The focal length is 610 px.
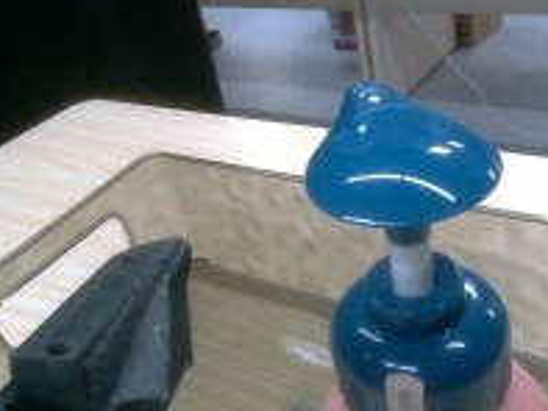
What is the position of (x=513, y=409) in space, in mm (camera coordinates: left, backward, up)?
(-52, -124, -44)

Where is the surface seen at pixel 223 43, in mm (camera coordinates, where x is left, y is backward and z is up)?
(203, -2644, 689)

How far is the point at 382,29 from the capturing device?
5.321 feet

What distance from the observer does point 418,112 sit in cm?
10.8

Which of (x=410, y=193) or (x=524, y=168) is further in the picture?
(x=524, y=168)

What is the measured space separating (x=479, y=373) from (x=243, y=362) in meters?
0.204

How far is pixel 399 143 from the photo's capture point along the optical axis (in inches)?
3.97

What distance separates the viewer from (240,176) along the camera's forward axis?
0.311 metres

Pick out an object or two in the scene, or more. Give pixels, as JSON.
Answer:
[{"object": "tray", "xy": [1, 304]}]

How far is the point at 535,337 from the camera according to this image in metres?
0.259

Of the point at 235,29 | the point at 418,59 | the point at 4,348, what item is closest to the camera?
the point at 4,348

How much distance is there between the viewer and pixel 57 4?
1.218 meters

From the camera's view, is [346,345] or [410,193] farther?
[346,345]

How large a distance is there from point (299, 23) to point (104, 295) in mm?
2692

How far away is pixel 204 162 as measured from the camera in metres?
0.322

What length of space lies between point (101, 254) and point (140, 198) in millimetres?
91

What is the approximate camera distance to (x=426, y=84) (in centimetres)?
194.3

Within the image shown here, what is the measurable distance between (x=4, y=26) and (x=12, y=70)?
0.248 feet
